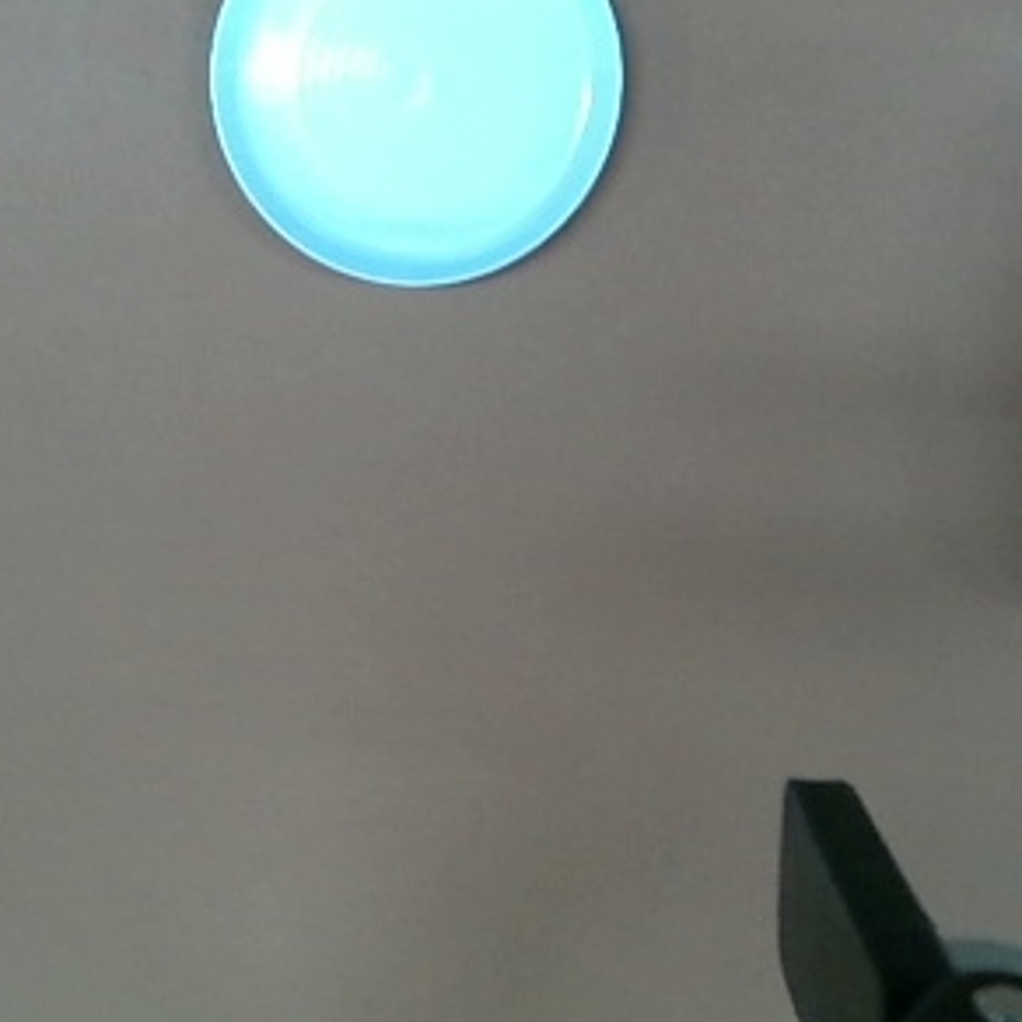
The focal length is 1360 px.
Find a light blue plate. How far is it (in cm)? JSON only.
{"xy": [421, 75], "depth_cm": 61.9}
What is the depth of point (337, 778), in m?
0.672
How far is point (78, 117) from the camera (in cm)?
63.4
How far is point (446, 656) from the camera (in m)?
0.662
